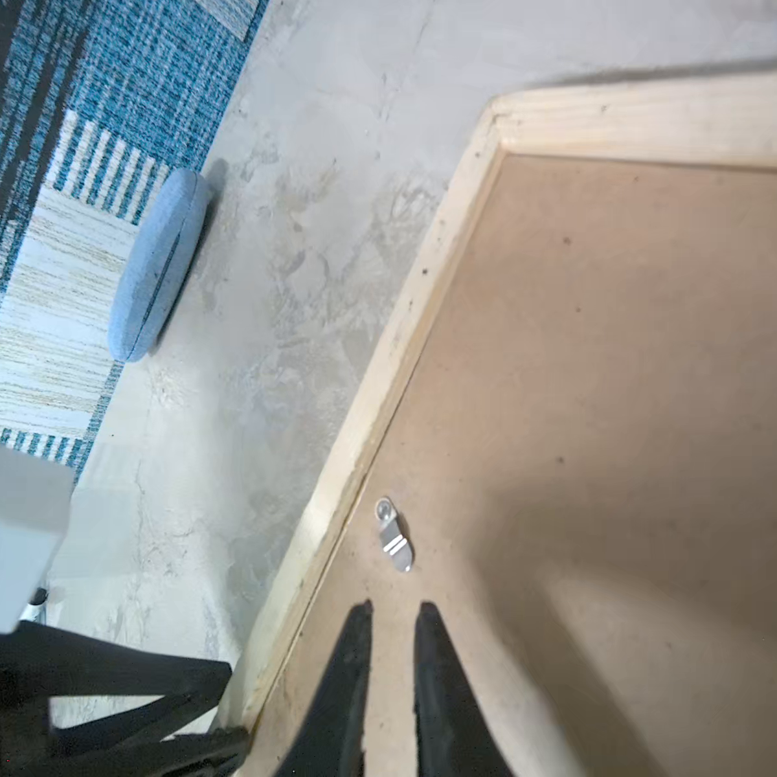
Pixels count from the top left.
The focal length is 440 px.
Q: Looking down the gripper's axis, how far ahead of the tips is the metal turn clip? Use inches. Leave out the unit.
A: 1.6
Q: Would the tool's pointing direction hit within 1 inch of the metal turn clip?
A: Yes.
